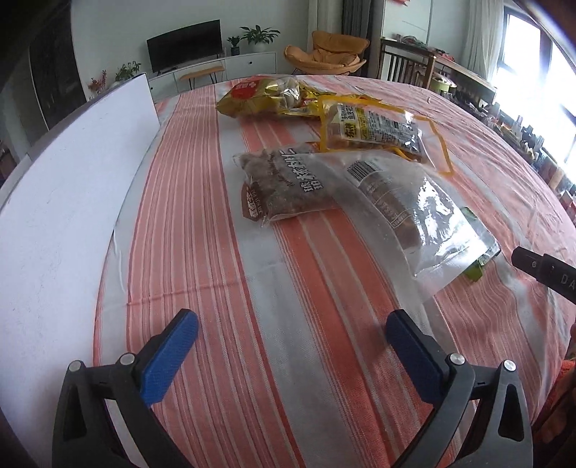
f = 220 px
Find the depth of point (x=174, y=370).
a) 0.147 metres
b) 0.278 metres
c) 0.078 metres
c

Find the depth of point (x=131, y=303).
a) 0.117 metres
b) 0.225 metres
a

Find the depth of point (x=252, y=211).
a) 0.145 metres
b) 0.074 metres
a

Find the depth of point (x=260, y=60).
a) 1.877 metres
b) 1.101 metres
a

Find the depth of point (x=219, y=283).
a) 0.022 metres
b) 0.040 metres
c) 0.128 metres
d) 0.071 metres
c

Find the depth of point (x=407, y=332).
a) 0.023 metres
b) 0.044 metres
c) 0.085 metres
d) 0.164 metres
c

